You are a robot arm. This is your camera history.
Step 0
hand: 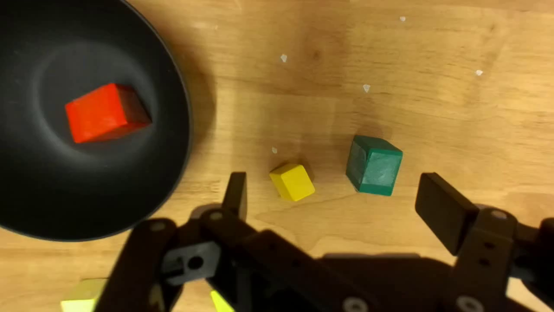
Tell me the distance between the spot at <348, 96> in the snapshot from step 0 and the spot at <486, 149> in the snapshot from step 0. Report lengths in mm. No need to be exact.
138 millimetres
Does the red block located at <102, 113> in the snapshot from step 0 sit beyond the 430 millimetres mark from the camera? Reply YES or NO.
NO
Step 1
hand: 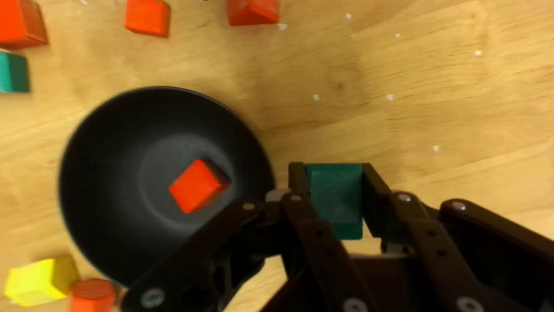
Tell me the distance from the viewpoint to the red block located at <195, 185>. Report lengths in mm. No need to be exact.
278 millimetres
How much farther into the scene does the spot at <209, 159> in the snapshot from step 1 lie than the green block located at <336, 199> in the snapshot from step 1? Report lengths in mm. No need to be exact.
153 millimetres
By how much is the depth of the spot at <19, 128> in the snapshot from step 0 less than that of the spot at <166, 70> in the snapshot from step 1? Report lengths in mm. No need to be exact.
58 millimetres
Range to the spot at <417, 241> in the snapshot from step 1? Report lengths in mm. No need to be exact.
93 millimetres
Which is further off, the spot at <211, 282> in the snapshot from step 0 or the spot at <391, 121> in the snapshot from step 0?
The spot at <391, 121> in the snapshot from step 0
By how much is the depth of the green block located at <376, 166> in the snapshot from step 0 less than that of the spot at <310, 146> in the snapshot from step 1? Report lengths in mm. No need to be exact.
74 millimetres
